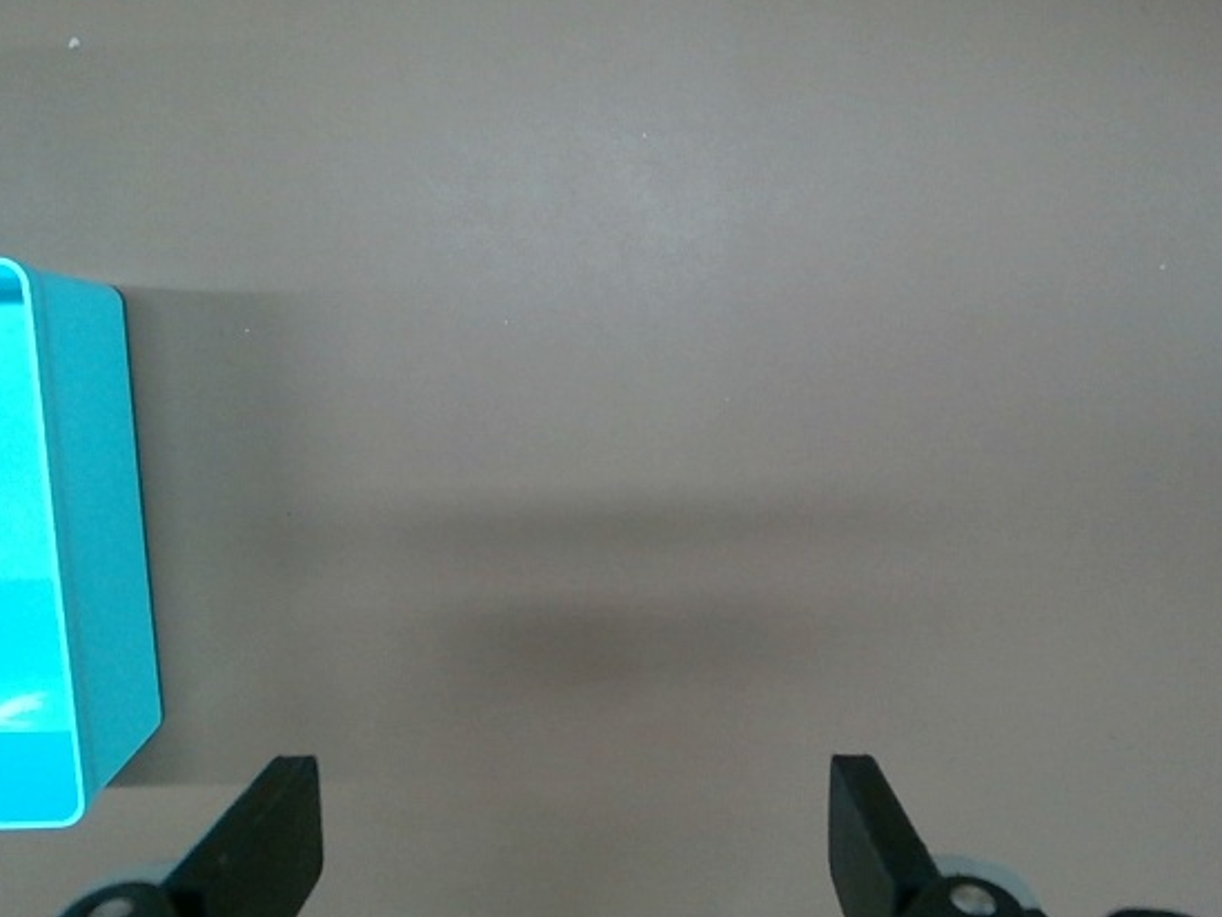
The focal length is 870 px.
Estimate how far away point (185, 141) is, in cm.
53.6
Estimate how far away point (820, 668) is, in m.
0.589
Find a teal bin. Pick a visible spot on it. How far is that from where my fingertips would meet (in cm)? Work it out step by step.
Where the fingertips would meet: pixel (578, 769), depth ≈ 16.4 cm
Teal bin: pixel (34, 639), depth ≈ 57.8 cm
Forward = object depth - fingertip depth = 57.8 - 16.4 = 41.4 cm
Right of the fingertips ≈ -39.4 cm
Down from the fingertips ≈ 7.1 cm
Straight-line distance = sqrt(forward^2 + right^2 + down^2) = sqrt(41.4^2 + (-39.4)^2 + 7.1^2) = 57.6 cm
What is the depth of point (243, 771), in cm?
59.7
